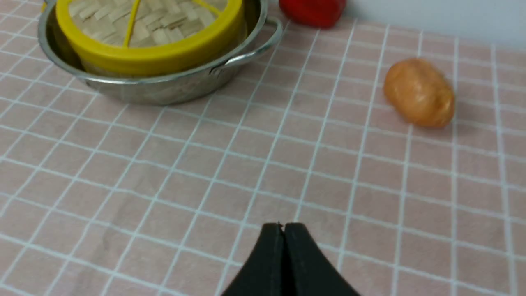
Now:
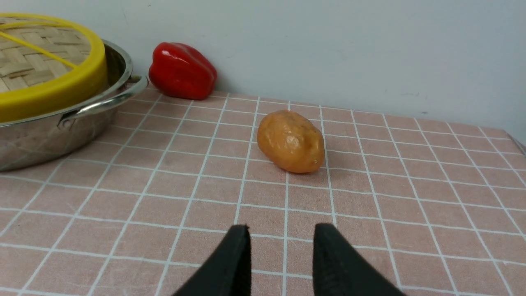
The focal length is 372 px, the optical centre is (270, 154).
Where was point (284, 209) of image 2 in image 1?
[404, 163]
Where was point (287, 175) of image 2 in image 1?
[410, 125]
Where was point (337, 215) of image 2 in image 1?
[457, 175]
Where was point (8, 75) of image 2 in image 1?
[168, 26]
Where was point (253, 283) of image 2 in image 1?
[371, 231]
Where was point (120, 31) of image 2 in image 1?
out of view
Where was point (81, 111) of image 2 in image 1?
[228, 62]
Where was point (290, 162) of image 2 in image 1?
[416, 118]
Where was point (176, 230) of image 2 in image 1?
[305, 173]
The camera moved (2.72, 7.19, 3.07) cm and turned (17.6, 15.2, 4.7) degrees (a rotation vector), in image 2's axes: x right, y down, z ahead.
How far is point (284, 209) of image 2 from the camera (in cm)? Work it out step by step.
In image 1: (404, 163)
Lens distortion: small
With the camera's turn undone = (404, 163) rotated by (-17.6, -15.2, -4.7) degrees = (308, 271)
Shift in y = 271 - 209 = 62 px
Pixels from centre = 271 - 154 = 117 px
Depth = (focal length * move down - pixels from centre * move ahead) / shift = (372 * 7.19 - 117 * 3.07) / 62 = (2674.68 - 359.19) / 62 = 2315.49 / 62 = 37.3 cm
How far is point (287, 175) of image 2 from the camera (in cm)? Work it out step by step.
In image 1: (410, 125)
Lens distortion: small
With the camera's turn undone = (410, 125) rotated by (-17.6, -15.2, -4.7) degrees = (308, 233)
Shift in y = 233 - 175 = 58 px
Pixels from centre = 233 - 154 = 79 px
Depth = (focal length * move down - pixels from centre * move ahead) / shift = (372 * 7.19 - 79 * 3.07) / 58 = (2674.68 - 242.53) / 58 = 2432.15 / 58 = 41.9 cm
